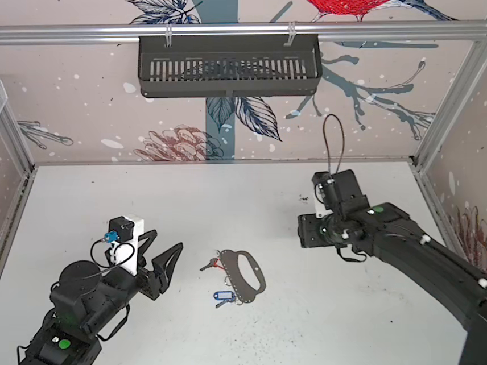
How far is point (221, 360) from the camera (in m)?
0.87
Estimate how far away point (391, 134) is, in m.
1.23
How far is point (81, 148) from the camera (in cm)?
126.2
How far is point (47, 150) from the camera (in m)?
1.27
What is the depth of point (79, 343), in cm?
58.4
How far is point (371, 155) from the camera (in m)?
1.28
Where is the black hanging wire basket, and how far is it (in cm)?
(201, 66), 110.7 cm
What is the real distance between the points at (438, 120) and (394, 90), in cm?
16.6
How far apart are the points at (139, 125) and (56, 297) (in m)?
0.74
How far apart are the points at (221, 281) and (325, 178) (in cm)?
39.9
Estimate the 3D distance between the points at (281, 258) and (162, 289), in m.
0.45
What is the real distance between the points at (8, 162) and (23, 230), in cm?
24.6
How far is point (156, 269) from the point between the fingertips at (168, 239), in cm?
8.4
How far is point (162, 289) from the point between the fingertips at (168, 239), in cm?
9.6
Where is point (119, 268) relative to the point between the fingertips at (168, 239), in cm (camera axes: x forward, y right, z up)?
-7.4, -7.2, -3.9
